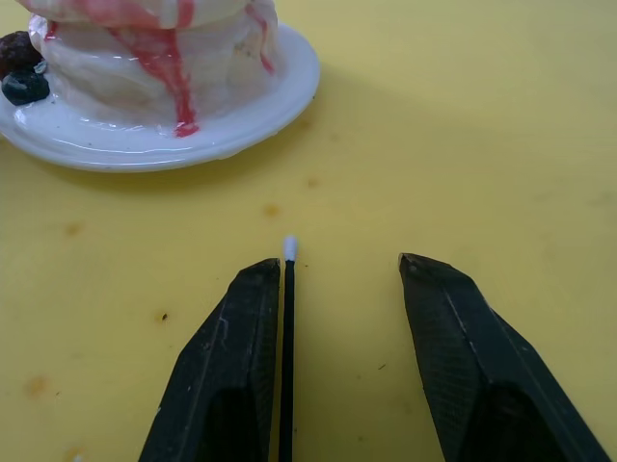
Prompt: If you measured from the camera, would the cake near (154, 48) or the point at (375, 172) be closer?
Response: cake near (154, 48)

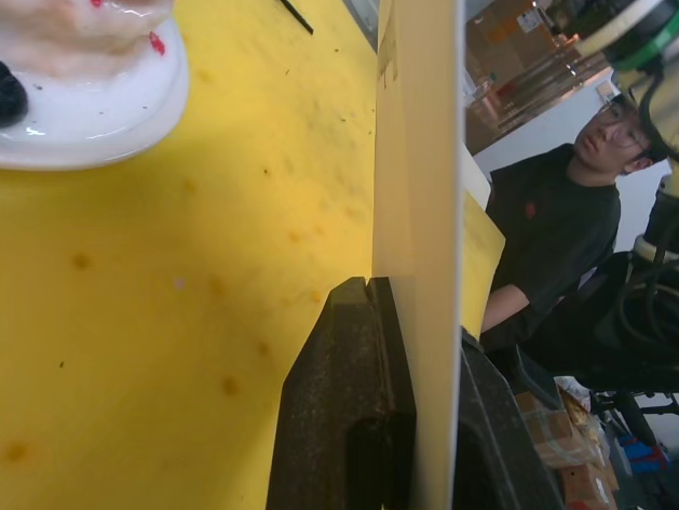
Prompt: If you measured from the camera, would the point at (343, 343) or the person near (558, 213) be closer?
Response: point at (343, 343)

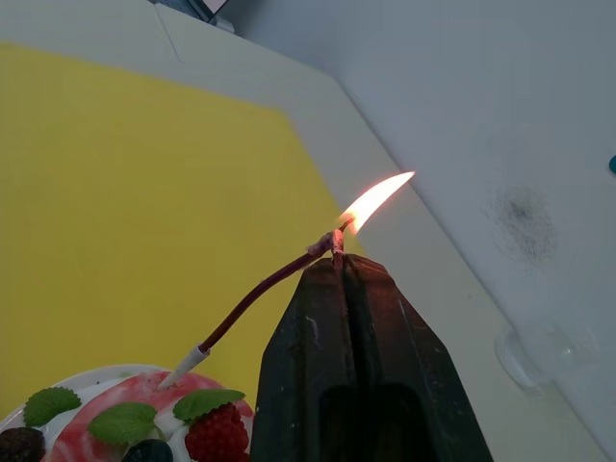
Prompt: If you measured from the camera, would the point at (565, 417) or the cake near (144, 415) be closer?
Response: cake near (144, 415)

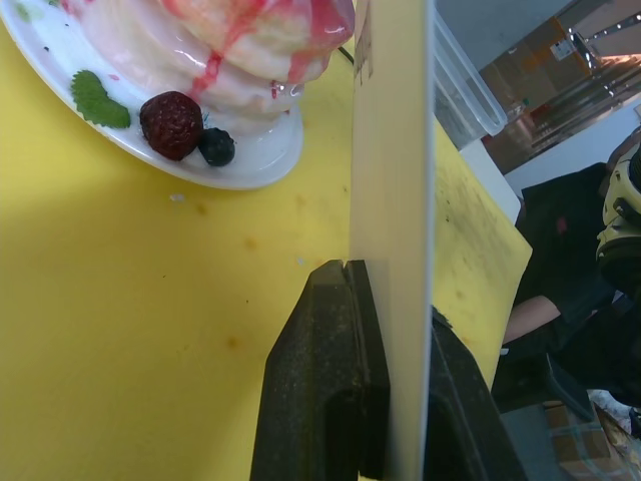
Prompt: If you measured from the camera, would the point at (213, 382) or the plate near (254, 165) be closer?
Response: point at (213, 382)

